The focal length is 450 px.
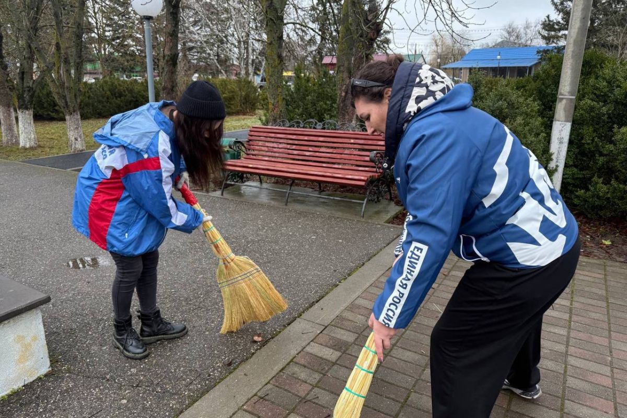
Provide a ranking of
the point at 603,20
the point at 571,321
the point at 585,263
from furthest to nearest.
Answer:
the point at 603,20 > the point at 585,263 > the point at 571,321

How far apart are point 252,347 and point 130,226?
1064 mm

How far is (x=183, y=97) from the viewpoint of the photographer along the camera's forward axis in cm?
237

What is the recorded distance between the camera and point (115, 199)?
245cm

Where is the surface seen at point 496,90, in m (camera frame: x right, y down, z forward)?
(2.32, -1.51, 5.66)

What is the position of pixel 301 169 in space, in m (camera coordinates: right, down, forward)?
(-0.16, -0.52, 5.91)

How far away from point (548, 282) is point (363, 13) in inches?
274

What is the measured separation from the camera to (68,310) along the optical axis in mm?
3291

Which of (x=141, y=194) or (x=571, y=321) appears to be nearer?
(x=141, y=194)

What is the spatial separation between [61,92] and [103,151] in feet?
31.5

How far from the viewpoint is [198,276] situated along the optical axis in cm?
390

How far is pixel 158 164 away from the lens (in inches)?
93.0

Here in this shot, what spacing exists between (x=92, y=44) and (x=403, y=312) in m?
25.1

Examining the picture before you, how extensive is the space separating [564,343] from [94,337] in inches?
121

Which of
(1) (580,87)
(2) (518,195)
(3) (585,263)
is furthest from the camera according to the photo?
(1) (580,87)

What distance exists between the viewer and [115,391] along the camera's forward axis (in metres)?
2.44

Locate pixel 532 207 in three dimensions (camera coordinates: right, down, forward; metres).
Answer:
(0.77, -0.01, 1.56)

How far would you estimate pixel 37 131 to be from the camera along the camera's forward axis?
15.3m

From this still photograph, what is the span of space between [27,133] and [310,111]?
24.7ft

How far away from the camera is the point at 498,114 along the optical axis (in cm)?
535

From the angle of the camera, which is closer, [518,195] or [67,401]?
[518,195]

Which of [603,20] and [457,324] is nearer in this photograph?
[457,324]

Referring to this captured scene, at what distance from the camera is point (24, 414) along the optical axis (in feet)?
7.43
